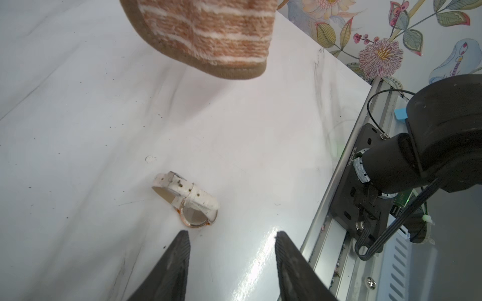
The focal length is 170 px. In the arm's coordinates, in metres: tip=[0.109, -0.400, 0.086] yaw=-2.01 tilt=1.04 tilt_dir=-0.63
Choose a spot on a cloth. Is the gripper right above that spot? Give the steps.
Cloth: pixel (215, 34)
Going straight down, the gripper lands at: (214, 247)
Gap right in the picture ≈ -0.029 m
Gap up in the picture ≈ 0.096 m
Picture right, in the arm's axes = (cos(yaw), sin(yaw)) = (cos(-2.01), sin(-2.01)) = (-0.425, -0.905)
Picture up, in the arm's axes = (-sin(yaw), cos(yaw)) = (0.905, -0.425)
Move = gap right × picture right + gap up × picture up = -0.029 × (-0.425, -0.905) + 0.096 × (0.905, -0.425) = (0.099, -0.015) m
Target = tip + move = (0.109, -0.400) + (0.099, -0.015) = (0.208, -0.415) m
Distance to move = √(0.099² + (-0.015)²) = 0.100 m
Lined up (within 0.02 m)? 0.100 ≥ 0.02, so no
